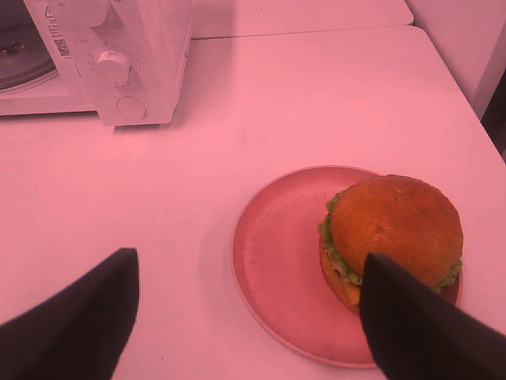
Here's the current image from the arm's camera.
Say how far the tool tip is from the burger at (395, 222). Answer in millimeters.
184mm.

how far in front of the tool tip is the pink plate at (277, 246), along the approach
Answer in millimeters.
228mm.

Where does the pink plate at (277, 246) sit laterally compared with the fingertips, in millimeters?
Right by 28mm.

